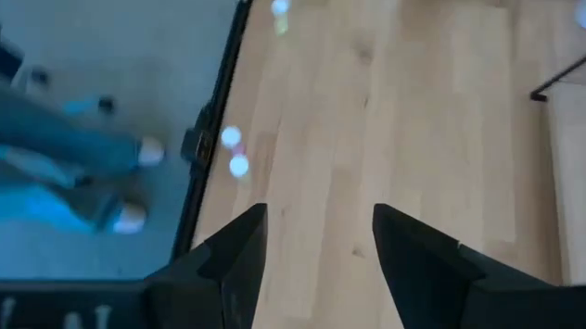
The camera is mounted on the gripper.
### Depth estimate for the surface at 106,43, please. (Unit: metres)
That's 1.471 metres.

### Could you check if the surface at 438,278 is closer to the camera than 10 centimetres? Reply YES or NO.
YES

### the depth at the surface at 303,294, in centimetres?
I'd say 42.9 centimetres.

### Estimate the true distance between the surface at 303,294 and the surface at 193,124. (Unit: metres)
It comes to 1.094 metres.

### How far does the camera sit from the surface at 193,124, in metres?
Maybe 1.348 metres.

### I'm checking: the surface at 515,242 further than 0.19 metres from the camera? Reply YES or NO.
YES

